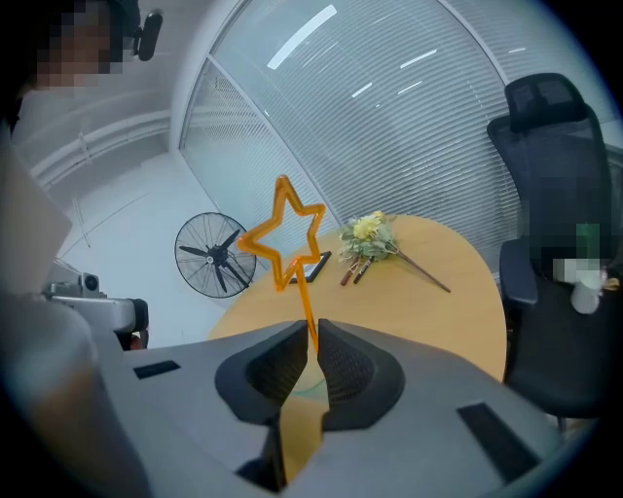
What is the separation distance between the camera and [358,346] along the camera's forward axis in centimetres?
6.6

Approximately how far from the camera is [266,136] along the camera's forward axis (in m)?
0.742

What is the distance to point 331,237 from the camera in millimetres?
704

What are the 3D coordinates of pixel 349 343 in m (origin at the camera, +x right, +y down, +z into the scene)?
(0.020, 0.051, 0.069)

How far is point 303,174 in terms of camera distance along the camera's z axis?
784 mm

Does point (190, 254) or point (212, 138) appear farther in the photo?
point (190, 254)

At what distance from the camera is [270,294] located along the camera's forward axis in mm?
567

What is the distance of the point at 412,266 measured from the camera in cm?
26.6

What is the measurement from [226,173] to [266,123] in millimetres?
603

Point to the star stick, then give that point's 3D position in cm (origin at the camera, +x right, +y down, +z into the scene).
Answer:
(284, 232), at (-22.1, -11.5, 115.7)

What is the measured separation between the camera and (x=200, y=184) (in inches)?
51.85

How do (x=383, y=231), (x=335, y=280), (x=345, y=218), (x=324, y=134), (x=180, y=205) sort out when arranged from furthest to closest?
(x=180, y=205) → (x=345, y=218) → (x=324, y=134) → (x=335, y=280) → (x=383, y=231)

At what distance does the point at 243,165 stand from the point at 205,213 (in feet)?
1.621

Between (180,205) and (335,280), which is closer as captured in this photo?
(335,280)

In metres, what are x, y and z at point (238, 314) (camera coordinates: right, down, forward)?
(-0.323, 0.296, 0.575)

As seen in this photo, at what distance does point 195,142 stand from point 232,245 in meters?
1.089

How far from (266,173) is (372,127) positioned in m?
0.692

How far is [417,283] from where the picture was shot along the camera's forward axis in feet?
0.747
